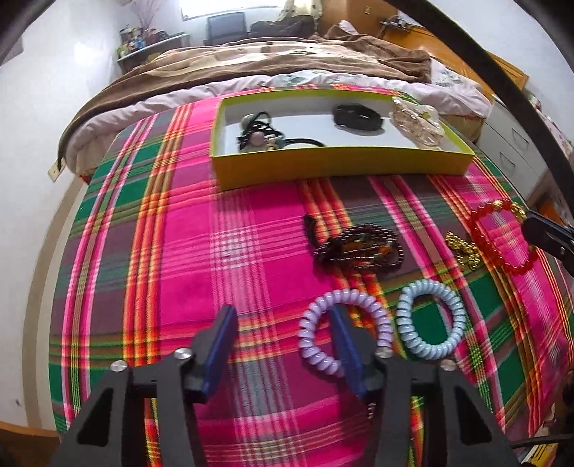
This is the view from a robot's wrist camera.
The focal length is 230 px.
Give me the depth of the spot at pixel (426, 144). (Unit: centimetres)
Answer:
22.6 centimetres
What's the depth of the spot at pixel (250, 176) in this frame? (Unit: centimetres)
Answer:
17.7 centimetres
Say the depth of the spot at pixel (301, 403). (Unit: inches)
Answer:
3.6 inches
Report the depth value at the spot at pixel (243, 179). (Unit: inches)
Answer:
7.0 inches
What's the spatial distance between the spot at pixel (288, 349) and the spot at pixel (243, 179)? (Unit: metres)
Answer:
0.130 metres
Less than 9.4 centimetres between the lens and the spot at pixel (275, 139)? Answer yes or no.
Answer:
no
